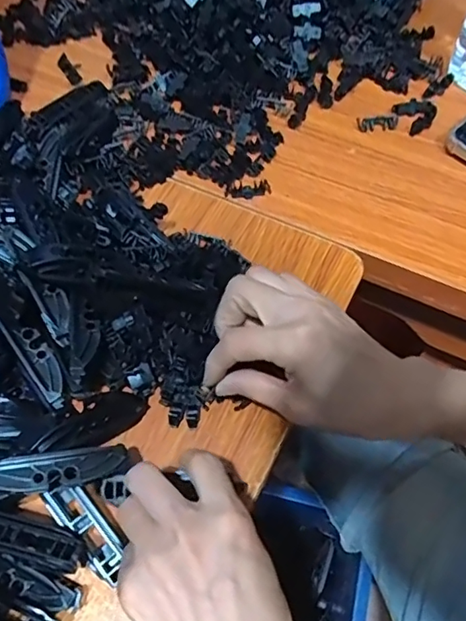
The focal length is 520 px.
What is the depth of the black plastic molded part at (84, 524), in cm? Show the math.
Opposite edges: (45, 492), (115, 586)
Actual span ≈ 6.6 cm
Span in the image = sqrt((115 - 45)^2 + (586 - 492)^2) = 117 px
Depth = focal length * actual span / span in the image = 520 * 6.6 / 117 = 29.3 cm
